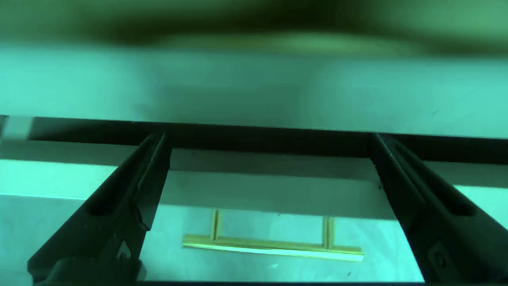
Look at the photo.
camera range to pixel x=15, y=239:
65.8 cm
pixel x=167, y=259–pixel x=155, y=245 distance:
4.4 cm
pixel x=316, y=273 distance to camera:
58.4 cm
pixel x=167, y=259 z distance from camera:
61.7 cm
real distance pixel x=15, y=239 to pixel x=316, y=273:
76.2 cm
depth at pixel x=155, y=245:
62.7 cm
